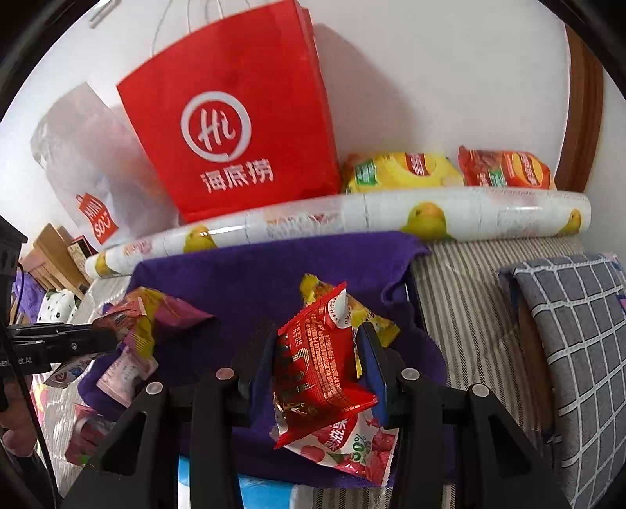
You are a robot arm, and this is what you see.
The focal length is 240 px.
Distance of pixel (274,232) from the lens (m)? It's about 0.240 meters away.
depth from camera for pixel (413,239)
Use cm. That's 20.5 centimeters.
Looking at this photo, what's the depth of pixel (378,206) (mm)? Close to 222 millimeters.
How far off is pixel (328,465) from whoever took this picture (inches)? It's roughly 3.9 inches from the lens.
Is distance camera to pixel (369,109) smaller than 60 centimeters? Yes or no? Yes
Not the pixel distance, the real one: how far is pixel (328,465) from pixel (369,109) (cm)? About 38.4 centimeters apart.
